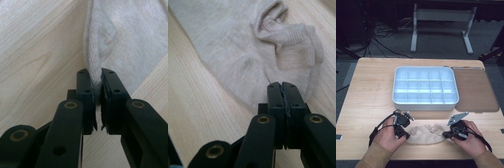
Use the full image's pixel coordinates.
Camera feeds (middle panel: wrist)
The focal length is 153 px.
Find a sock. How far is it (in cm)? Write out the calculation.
Position in the image: (242, 52)
Edges: (197, 53), (323, 53)
Apparent size = 323 − 197 = 126 px
Real size ≈ 11.3 cm
Depth = focal length × real size ÷ apparent size = 153 × 11.3 ÷ 126 = 13.7 cm
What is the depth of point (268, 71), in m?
0.112
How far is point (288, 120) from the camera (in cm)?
6.6
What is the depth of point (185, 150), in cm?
12.2
